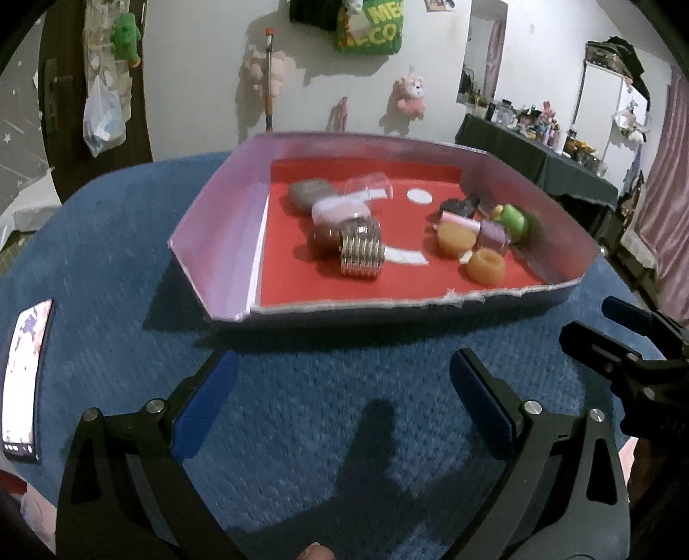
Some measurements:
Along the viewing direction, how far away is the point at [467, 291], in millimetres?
around 198 mm
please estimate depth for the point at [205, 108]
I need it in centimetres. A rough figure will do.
around 104 cm
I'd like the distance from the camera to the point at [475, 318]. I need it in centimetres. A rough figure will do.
around 18 cm
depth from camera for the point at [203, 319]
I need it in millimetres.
around 161 mm
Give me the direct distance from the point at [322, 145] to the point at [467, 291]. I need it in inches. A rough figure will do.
around 9 in
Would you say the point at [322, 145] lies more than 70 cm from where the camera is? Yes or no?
no
